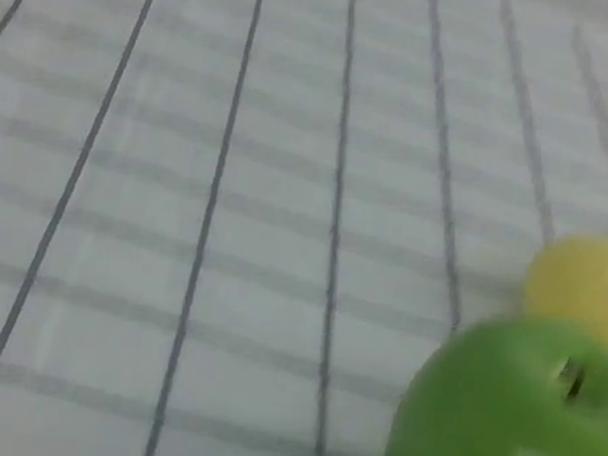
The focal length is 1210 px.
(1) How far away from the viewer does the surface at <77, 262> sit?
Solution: The camera is 39.5 centimetres from the surface at <77, 262>.
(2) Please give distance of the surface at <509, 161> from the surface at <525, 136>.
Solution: The distance is about 3.5 centimetres.
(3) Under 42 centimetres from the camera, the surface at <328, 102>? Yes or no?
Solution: no
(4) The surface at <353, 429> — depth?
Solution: I'd estimate 37.7 centimetres.
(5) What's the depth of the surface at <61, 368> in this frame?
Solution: The surface at <61, 368> sits about 35.4 centimetres away.
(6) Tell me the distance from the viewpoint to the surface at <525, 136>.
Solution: Close to 60.1 centimetres.
